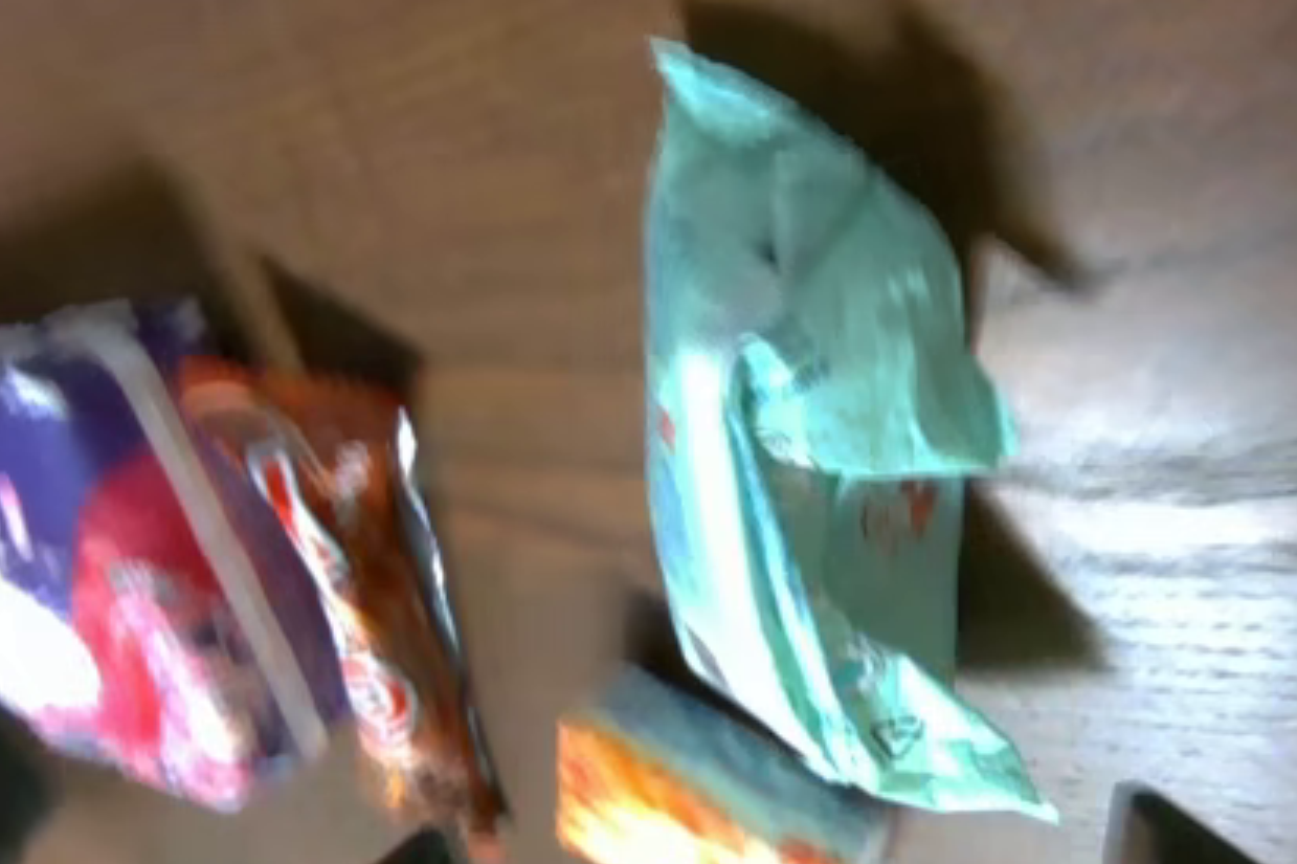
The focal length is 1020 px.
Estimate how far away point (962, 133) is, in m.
0.141
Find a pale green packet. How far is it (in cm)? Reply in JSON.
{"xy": [827, 413], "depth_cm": 13.1}
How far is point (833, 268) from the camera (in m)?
0.133
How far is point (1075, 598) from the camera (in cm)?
17.4
